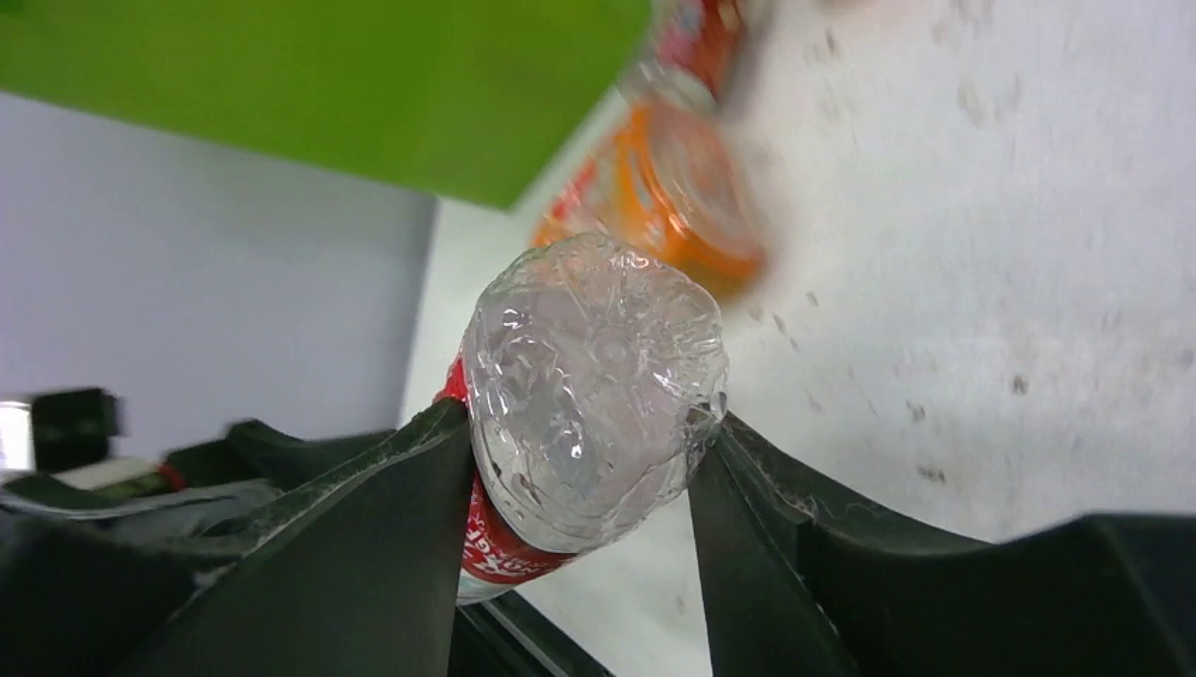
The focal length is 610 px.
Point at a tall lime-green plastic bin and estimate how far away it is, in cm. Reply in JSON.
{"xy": [412, 92], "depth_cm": 42.2}
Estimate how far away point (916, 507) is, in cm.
23.2
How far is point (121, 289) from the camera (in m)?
0.58
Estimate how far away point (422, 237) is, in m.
0.76
